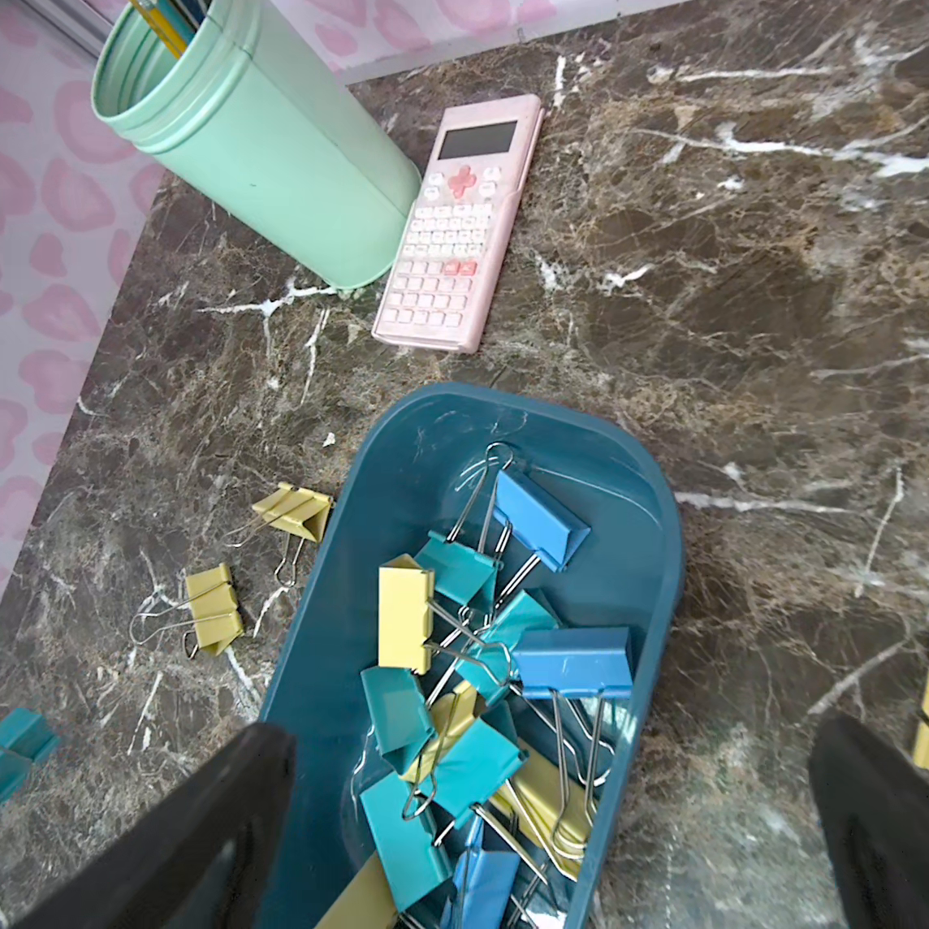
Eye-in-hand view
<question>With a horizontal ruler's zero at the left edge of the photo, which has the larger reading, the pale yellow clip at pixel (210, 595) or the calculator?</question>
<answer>the calculator</answer>
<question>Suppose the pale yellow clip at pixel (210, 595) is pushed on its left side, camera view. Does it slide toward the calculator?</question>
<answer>yes</answer>
